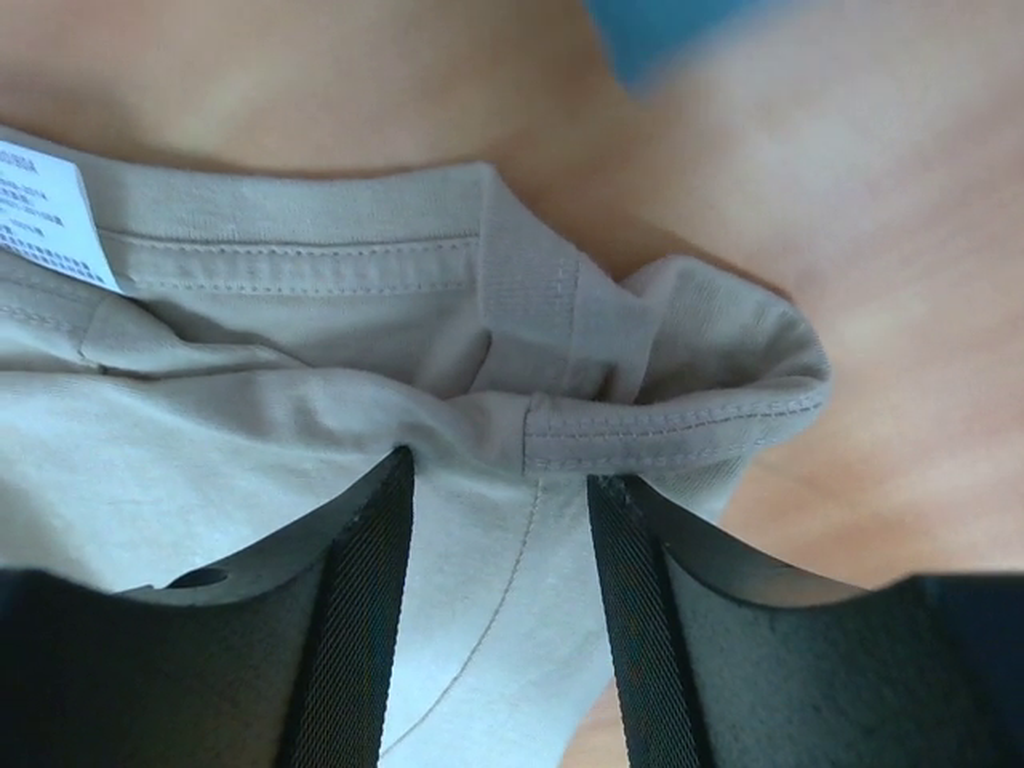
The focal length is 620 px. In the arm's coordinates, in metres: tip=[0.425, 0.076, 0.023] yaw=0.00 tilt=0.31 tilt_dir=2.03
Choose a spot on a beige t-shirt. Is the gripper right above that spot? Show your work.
Beige t-shirt: at (300, 328)
Where the gripper would land: (500, 465)
Error right in the image ≈ -0.044 m
Error up in the image ≈ 0.035 m
Image right, in the arm's axes = (cos(yaw), sin(yaw)) = (cos(0.00), sin(0.00)) = (1.000, 0.000)
Image up, in the arm's axes = (-sin(yaw), cos(yaw)) = (0.000, 1.000)
Move = error right × image right + error up × image up = -0.044 × (1.000, 0.000) + 0.035 × (0.000, 1.000) = (-0.044, 0.035) m
New position = tip + move = (0.425, 0.076) + (-0.044, 0.035) = (0.381, 0.111) m
Length of the move = √((-0.044)² + 0.035²) = 0.056 m
Lined up (within 0.02 m)? 0.056 ≥ 0.02, so no
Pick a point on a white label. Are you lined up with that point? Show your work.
White label: at (48, 228)
Where the gripper would land: (500, 465)
Error right in the image ≈ -0.093 m
Error up in the image ≈ 0.057 m
Image right, in the arm's axes = (cos(yaw), sin(yaw)) = (cos(0.00), sin(0.00)) = (1.000, 0.000)
Image up, in the arm's axes = (-sin(yaw), cos(yaw)) = (0.000, 1.000)
Move = error right × image right + error up × image up = -0.093 × (1.000, 0.000) + 0.057 × (0.000, 1.000) = (-0.093, 0.057) m
New position = tip + move = (0.425, 0.076) + (-0.093, 0.057) = (0.332, 0.133) m
Length of the move = √((-0.093)² + 0.057²) = 0.109 m
Lined up (within 0.02 m)? 0.109 ≥ 0.02, so no
